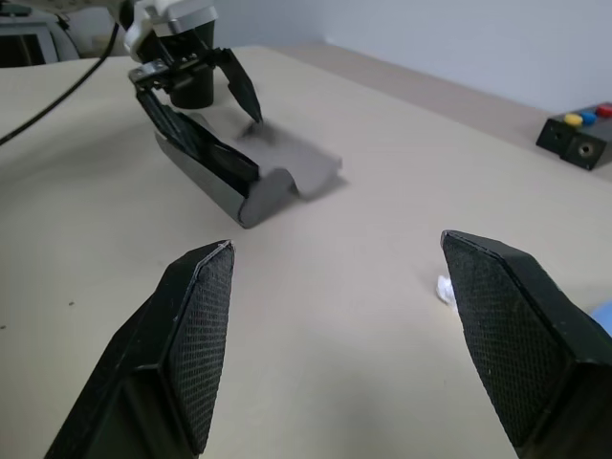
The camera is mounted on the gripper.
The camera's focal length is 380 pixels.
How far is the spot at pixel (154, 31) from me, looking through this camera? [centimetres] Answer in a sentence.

The distance from the camera to the spot at pixel (154, 31) is 31.5 cm.

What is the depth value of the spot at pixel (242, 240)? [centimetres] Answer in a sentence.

The estimated depth of the spot at pixel (242, 240) from the camera is 29.8 cm.

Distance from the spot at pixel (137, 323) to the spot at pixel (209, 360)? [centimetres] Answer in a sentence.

The vector from the spot at pixel (209, 360) to the spot at pixel (137, 323) has a length of 1.9 cm.

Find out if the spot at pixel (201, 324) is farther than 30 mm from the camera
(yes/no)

yes

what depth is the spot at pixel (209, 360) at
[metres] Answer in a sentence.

The spot at pixel (209, 360) appears at a camera distance of 0.076 m.

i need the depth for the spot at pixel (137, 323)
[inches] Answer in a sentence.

From the viewpoint of this photo, the spot at pixel (137, 323) is 2.5 in away.

